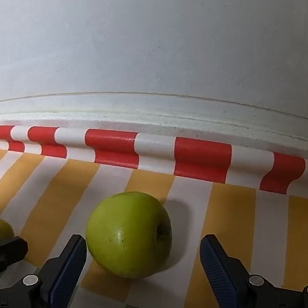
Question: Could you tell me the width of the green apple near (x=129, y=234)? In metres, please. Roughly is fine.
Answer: 0.05 m

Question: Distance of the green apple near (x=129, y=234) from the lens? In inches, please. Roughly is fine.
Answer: 4 in

